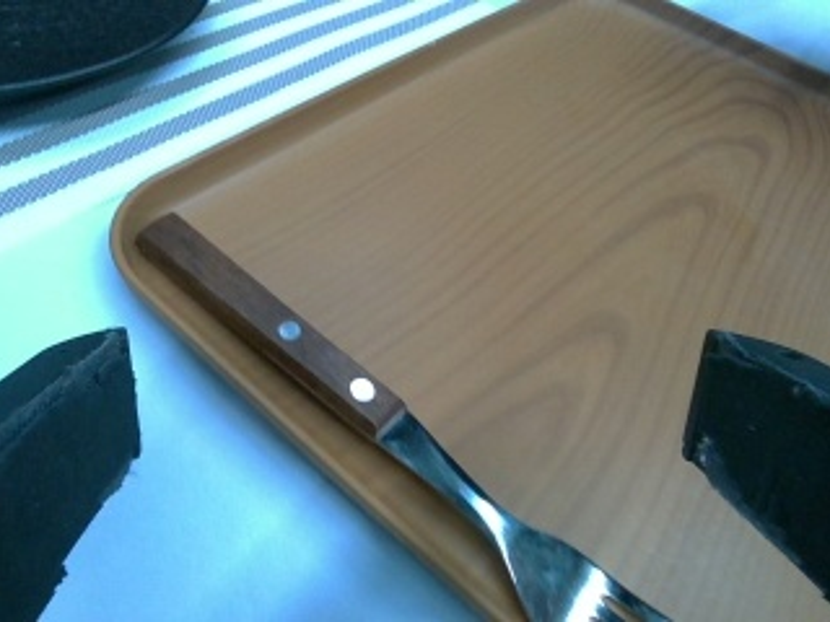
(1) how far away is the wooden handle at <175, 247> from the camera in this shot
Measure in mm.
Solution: 176 millimeters
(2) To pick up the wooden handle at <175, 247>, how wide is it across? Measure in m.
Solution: 0.014 meters
